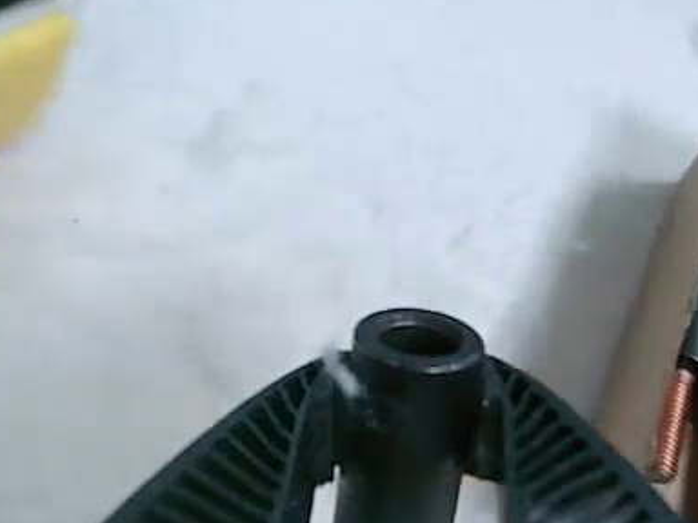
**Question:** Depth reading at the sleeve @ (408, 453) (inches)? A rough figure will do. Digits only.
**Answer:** 5

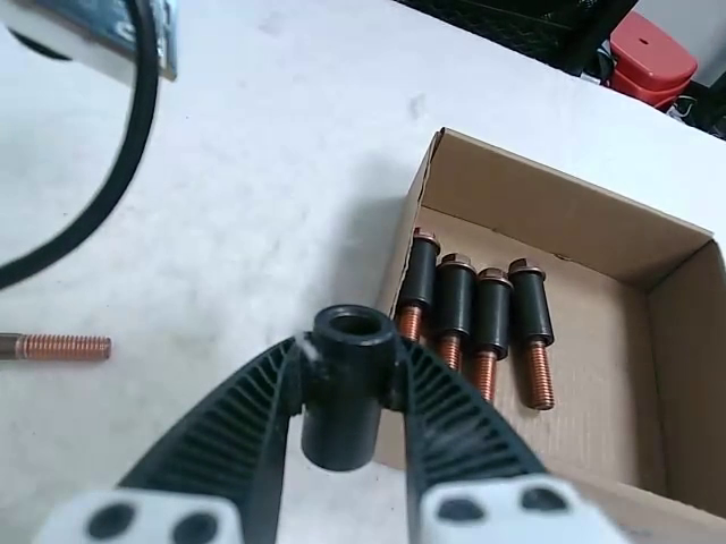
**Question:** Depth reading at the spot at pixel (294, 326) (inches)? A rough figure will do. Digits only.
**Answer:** 9

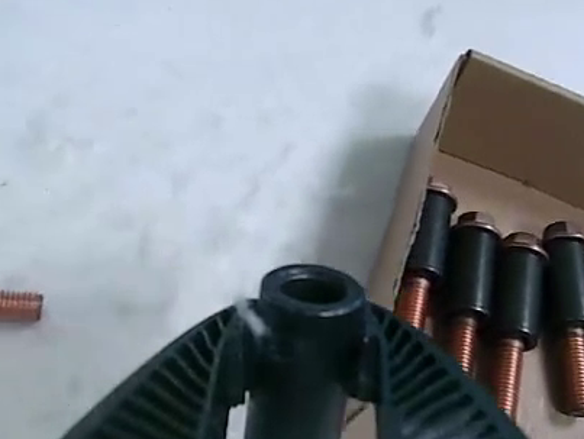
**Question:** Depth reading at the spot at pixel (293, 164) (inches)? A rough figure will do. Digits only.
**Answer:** 10

